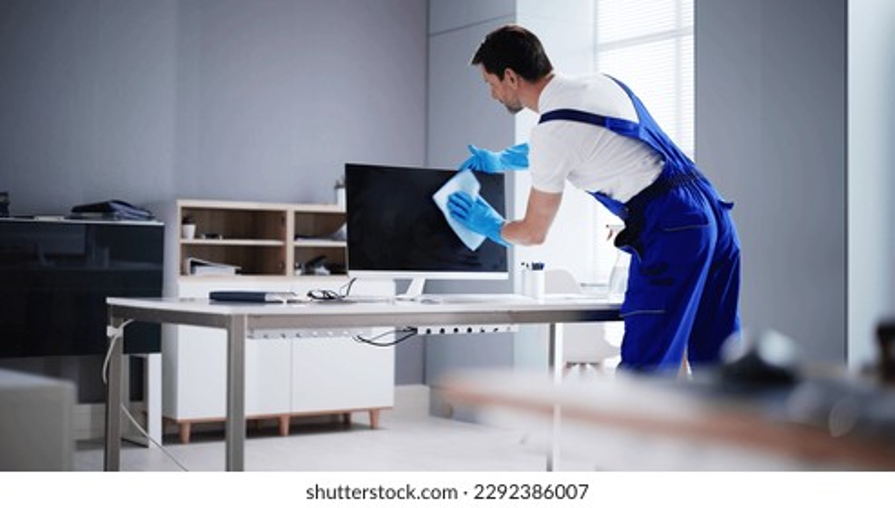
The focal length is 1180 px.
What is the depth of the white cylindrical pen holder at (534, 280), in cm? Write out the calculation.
Endpoints: (534, 261), (534, 298)
Physical span ≈ 11.5 cm
Span in the image = 298 − 261 = 37 px
Depth = focal length × physical span / span in the image = 1180 × 11.5 / 37 = 366.8 cm
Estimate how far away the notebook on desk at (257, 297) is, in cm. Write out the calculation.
Endpoints: (208, 296), (306, 298)
Physical span ≈ 25.2 cm
Span in the image = √((306 − 208)² + (298 − 296)²) = 98 px
Depth = focal length × physical span / span in the image = 1180 × 25.2 / 98 = 303.4 cm
